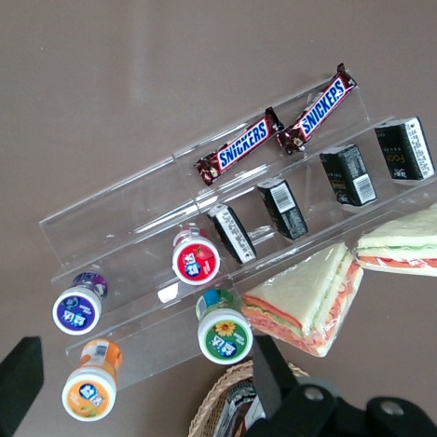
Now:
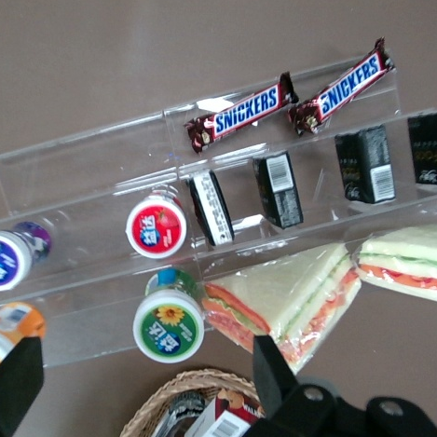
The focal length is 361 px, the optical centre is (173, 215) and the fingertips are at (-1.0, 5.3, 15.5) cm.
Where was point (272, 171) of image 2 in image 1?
[276, 198]
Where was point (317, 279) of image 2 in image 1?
[328, 278]
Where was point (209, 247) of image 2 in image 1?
[237, 265]
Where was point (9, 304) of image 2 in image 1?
[90, 342]
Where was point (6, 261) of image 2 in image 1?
[84, 310]
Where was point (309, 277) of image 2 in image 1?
[322, 277]
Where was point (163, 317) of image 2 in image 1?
[220, 331]
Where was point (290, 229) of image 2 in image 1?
[299, 239]
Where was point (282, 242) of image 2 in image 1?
[295, 250]
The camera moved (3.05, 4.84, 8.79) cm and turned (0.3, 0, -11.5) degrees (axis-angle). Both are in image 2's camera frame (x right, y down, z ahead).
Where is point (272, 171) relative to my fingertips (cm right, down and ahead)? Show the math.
Match in image 1: (276, 198)
Lens distortion: small
Without the rotation = (276, 198) rotated by (-0.3, 0, 11.5) degrees = (277, 221)
Shift in y = 221 − 171 = 50 px
Pixels from centre = 221 − 215 = 6 px
Depth = (focal length × move down − pixels from centre × move ahead) ÷ shift = (361 × 4.84 − 6 × 8.79) ÷ 50 = (1747.24 − 52.74) ÷ 50 = 1694.5 ÷ 50 = 33.9 cm
Right of the camera = (x − centre x) × depth ÷ focal length = (272 − 173) × 33.9 ÷ 361 = 9.3 cm
Down from the camera = (y − centre y) × depth ÷ focal length = (171 − 215) × 33.9 ÷ 361 = -4.1 cm
Offset = (right, down, depth) − fingertips = (9.3, -4.1, 33.9) − (-1.0, 5.3, 15.5) = (10.3, -9.4, 18.4) cm
If I closed now, would that point be between the fingertips? no
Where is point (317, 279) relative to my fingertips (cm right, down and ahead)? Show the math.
Match in image 1: (328, 278)
Lens distortion: small
Without the rotation = (328, 278) rotated by (-0.3, 0, 11.5) degrees = (312, 310)
Shift in y = 310 − 279 = 31 px
Pixels from centre = 310 − 215 = 95 px
Depth = (focal length × move down − pixels from centre × move ahead) ÷ shift = (361 × 4.84 − 95 × 8.79) ÷ 31 = (1747.24 − 835.05) ÷ 31 = 912.19 ÷ 31 = 29.4 cm
Right of the camera = (x − centre x) × depth ÷ focal length = (317 − 173) × 29.4 ÷ 361 = 11.7 cm
Down from the camera = (y − centre y) × depth ÷ focal length = (279 − 215) × 29.4 ÷ 361 = 5.2 cm
Offset = (right, down, depth) − fingertips = (11.7, 5.2, 29.4) − (-1.0, 5.3, 15.5) = (12.7, -0.1, 13.9) cm
If I closed now, would that point be between the fingertips? no
